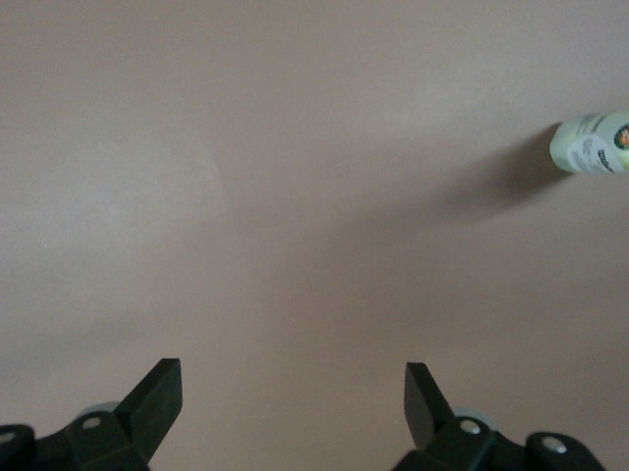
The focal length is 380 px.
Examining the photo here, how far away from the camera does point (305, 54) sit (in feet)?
1.497

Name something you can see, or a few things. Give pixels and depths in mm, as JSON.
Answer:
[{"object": "can", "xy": [595, 144], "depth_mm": 434}]

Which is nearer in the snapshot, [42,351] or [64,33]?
[64,33]

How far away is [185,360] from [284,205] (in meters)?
0.244

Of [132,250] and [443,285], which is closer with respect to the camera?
[132,250]

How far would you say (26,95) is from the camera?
1.408 ft

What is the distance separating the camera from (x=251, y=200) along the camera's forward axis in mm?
477

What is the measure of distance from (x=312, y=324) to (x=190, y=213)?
214mm

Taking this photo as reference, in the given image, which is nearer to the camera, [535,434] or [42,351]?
[535,434]

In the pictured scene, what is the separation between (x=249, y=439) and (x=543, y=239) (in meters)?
0.499

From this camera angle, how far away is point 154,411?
0.414ft

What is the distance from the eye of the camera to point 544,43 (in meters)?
0.484

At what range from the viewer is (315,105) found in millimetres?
468

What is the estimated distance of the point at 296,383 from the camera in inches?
20.69

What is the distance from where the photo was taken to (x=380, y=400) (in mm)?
545

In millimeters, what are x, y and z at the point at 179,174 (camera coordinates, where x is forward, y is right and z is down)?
(462, -168, -80)

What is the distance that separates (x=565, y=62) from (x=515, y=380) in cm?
44.9

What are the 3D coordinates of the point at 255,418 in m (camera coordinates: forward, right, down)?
(0.527, -0.087, 0.249)
